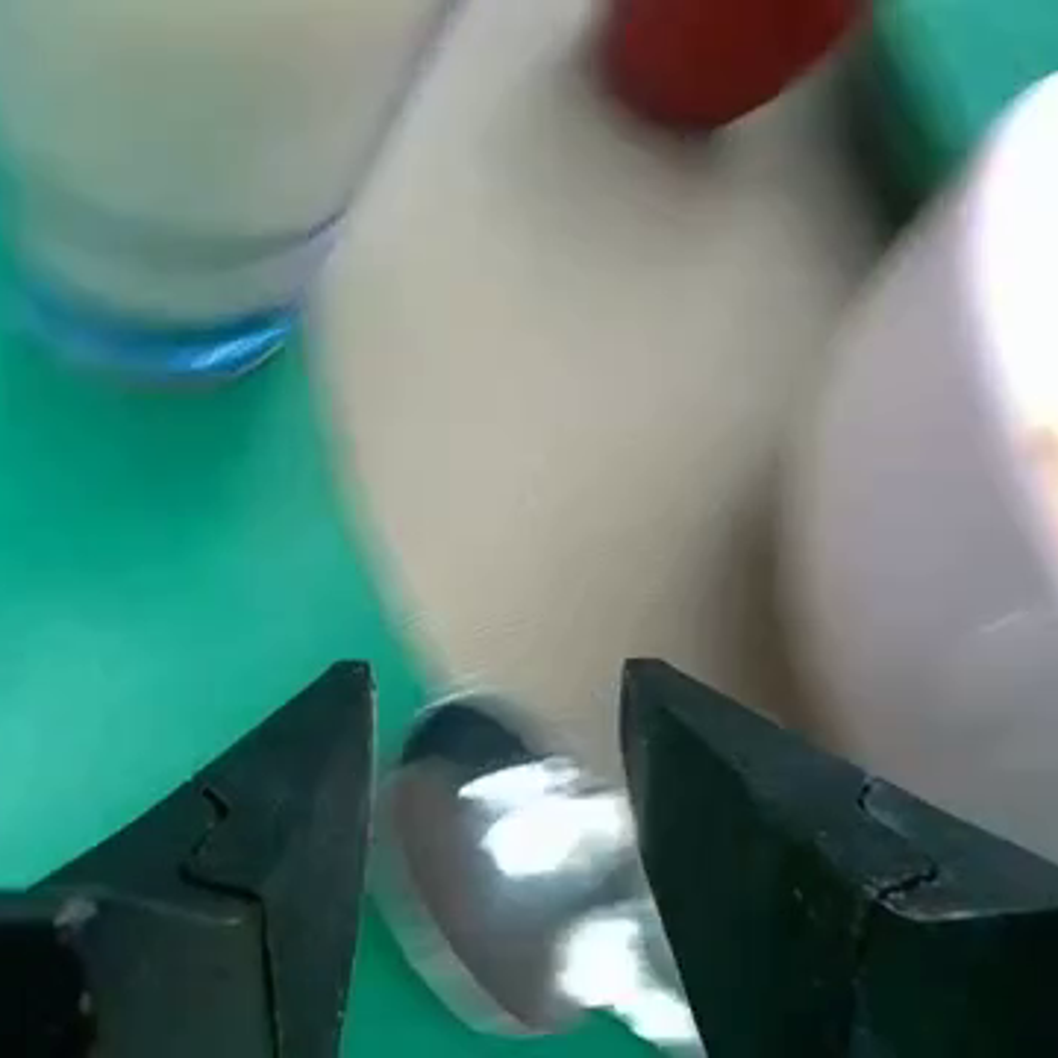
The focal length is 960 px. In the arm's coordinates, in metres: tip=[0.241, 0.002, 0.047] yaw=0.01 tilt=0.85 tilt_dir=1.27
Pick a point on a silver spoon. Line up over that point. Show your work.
Silver spoon: pixel (527, 862)
Going straight down, the gripper lands at: (348, 803)
Gap right in the image ≈ 0.032 m
Gap up in the image ≈ -0.008 m
Image right, in the arm's axes = (cos(yaw), sin(yaw)) = (cos(0.01), sin(0.01)) = (1.000, 0.010)
Image up, in the arm's axes = (-sin(yaw), cos(yaw)) = (-0.010, 1.000)
Move = gap right × image right + gap up × image up = 0.032 × (1.000, 0.010) + (-0.008) × (-0.010, 1.000) = (0.032, -0.008) m
Target = tip + move = (0.241, 0.002) + (0.032, -0.008) = (0.273, -0.006) m
Length of the move = √(0.032² + (-0.008)²) = 0.033 m
Lined up before the move (within 0.02 m)? 0.033 ≥ 0.02, so no
